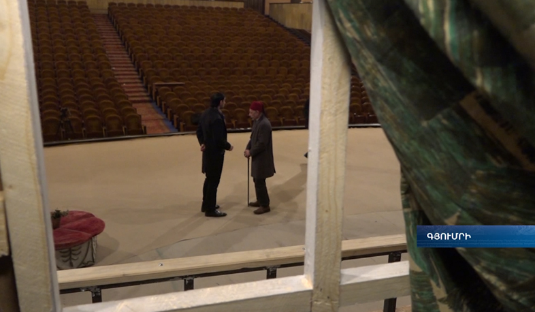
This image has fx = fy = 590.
Tell me if the wooden plank at pixel (215, 261) is beyond 200 centimetres from the camera. Answer yes or no. -> yes
Tell me if the surface at (457, 18) is beyond 870 centimetres from the camera. Answer yes or no. -> no
Tell me if the surface at (441, 80) is beyond 150 centimetres from the camera. Answer yes or no. -> yes
Tell me if the surface at (332, 103) is beyond 200 centimetres from the camera. Answer yes or no. -> yes
Tell me if the surface at (14, 136) is beyond 170 centimetres from the camera. Answer yes or no. -> yes
Give the 3D distance separating the surface at (14, 136) and the wooden plank at pixel (215, 261). In centimeters, please. A rough figure will do. Digits only. -> 194
